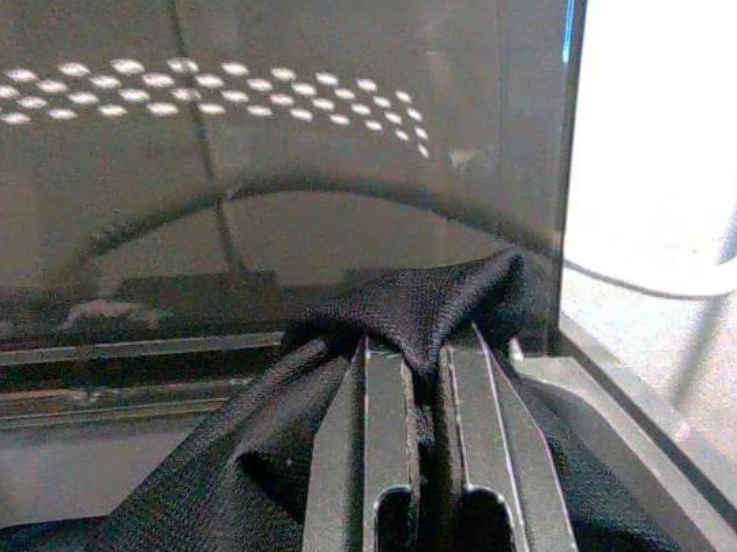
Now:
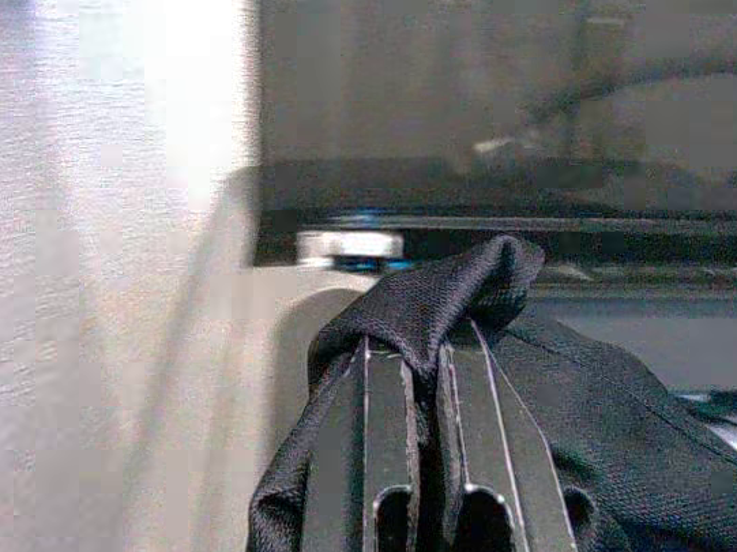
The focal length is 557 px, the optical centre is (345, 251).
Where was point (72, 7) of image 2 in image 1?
out of view
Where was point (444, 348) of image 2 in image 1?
on the gripper
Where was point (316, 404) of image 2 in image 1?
on the gripper
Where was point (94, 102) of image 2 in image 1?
out of view
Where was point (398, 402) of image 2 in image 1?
on the gripper
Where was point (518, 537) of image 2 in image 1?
on the gripper
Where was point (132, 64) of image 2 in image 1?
out of view
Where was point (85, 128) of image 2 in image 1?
out of view
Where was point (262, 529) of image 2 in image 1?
on the gripper
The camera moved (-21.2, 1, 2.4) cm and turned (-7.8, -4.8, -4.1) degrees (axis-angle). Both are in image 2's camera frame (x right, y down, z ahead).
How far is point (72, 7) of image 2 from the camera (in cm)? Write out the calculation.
Same point in image 1: out of view, so can't triangulate
Estimated depth ≈ 33.8 cm
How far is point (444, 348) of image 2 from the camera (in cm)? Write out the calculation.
Same point in image 1: it moves with the camera, so can't triangulate
Estimated depth ≈ 8.7 cm
